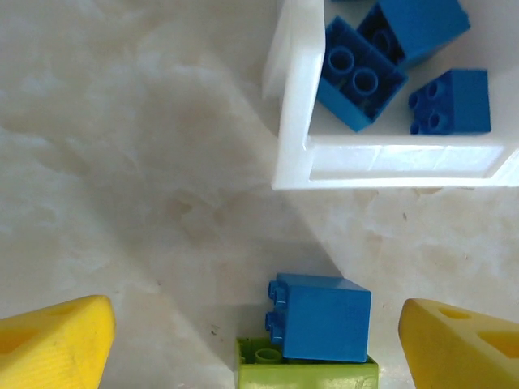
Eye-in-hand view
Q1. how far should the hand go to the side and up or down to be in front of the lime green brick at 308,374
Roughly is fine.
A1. right: 2 cm; down: 6 cm

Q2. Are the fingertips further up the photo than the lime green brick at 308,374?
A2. yes

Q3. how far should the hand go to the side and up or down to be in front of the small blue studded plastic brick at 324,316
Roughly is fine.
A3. right: 3 cm; down: 4 cm

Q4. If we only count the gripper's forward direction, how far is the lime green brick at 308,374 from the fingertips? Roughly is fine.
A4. 2 cm

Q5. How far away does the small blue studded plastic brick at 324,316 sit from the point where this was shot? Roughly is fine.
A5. 14 cm

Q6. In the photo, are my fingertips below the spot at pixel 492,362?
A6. no

